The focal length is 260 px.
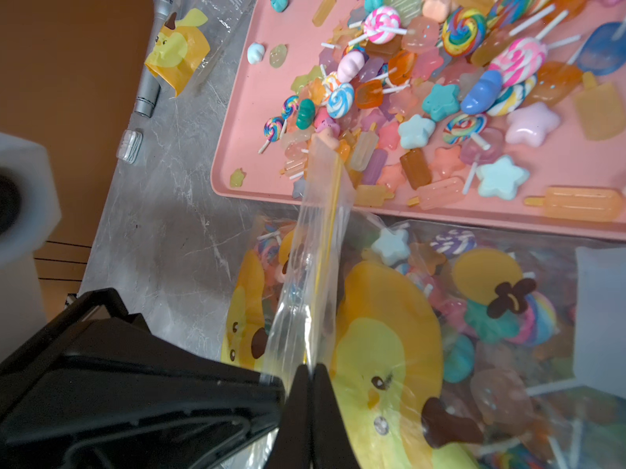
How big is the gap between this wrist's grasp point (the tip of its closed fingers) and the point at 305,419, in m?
0.027

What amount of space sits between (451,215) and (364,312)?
0.261 ft

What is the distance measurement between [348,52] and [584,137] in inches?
6.76

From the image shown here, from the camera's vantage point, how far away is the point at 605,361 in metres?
0.104

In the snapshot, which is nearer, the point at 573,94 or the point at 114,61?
the point at 573,94

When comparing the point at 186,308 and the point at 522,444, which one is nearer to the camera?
the point at 522,444

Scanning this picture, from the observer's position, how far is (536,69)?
0.140 meters

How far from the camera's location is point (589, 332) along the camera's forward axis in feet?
0.353

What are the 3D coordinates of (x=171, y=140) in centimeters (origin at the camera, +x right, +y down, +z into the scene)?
(-23.3, -14.6, 43.1)

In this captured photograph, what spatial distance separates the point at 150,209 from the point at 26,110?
32.8 centimetres

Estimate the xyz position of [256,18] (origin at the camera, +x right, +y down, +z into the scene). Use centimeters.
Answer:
(-7.3, -26.3, 33.6)

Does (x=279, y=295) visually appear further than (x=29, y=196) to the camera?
Yes

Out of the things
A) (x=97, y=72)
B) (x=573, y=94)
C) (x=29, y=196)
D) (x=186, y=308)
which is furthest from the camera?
(x=97, y=72)

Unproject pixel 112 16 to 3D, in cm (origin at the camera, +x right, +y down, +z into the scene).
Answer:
(-43.6, -44.4, 56.1)

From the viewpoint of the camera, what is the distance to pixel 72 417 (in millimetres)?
78

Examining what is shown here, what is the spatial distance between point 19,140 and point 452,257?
18.3 centimetres

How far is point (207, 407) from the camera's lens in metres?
0.090

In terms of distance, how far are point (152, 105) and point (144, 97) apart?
1.7cm

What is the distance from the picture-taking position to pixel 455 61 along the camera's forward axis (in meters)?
0.177

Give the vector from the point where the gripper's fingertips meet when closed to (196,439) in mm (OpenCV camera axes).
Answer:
(-46, 26, 8)

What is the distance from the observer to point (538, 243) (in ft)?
0.435

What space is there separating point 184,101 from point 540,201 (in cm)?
48.4

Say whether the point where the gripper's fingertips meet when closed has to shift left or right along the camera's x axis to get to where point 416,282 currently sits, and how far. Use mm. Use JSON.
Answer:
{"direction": "right", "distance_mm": 58}

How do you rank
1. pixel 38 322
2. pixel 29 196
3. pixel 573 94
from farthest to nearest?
pixel 573 94, pixel 38 322, pixel 29 196

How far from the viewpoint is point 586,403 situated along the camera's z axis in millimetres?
114

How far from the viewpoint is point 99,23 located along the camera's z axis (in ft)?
1.787

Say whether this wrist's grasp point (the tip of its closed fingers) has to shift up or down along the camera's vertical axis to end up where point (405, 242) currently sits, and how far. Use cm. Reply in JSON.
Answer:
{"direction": "up", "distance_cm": 4.4}
